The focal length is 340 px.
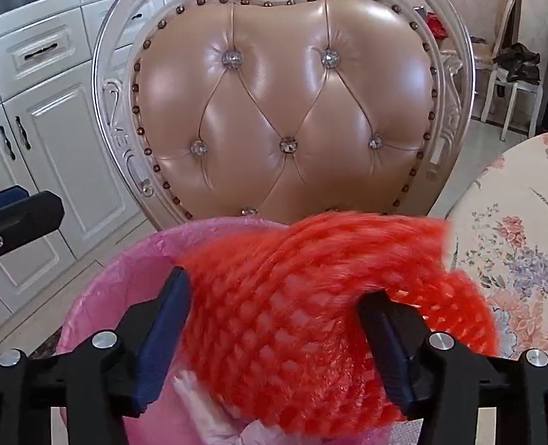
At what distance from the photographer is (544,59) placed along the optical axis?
5.348 feet

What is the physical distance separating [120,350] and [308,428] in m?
0.078

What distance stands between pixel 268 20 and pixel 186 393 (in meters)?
0.460

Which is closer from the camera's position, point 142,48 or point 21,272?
point 142,48

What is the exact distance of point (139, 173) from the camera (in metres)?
0.469

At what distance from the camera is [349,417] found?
10.9cm

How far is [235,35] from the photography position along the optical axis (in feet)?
1.232

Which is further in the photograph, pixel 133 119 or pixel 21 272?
pixel 21 272

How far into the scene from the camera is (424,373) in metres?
0.070

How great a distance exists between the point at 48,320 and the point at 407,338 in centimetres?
144.6

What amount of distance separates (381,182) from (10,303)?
1.387m

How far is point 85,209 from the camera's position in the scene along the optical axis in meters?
1.223

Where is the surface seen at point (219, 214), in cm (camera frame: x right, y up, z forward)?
(-8.1, 1.2, 50.7)

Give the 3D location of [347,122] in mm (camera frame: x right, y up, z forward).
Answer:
(94, 126, 412)

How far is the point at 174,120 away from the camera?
42.7 centimetres

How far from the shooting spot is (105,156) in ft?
3.998

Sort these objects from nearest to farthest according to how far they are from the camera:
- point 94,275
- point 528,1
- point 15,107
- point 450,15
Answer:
point 450,15 < point 15,107 < point 94,275 < point 528,1
